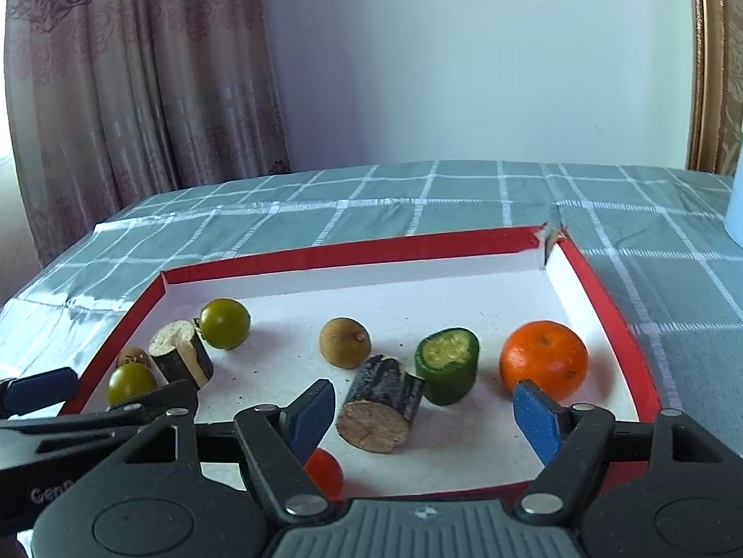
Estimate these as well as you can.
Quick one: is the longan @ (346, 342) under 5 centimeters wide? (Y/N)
Y

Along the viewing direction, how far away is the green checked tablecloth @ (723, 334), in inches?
Its depth is about 8.5 inches.

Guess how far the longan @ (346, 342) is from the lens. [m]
Close to 0.216 meters.

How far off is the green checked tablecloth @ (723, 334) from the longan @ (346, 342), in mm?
Estimated: 246 millimeters.

